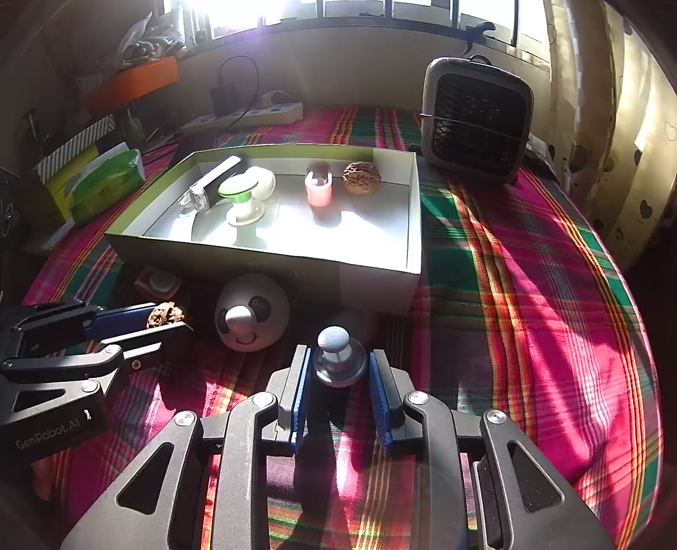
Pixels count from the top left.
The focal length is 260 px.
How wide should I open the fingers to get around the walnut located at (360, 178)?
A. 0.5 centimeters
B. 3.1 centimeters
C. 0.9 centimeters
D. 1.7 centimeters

B. 3.1 centimeters

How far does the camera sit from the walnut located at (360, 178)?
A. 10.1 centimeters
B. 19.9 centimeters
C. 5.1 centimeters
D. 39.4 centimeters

B. 19.9 centimeters

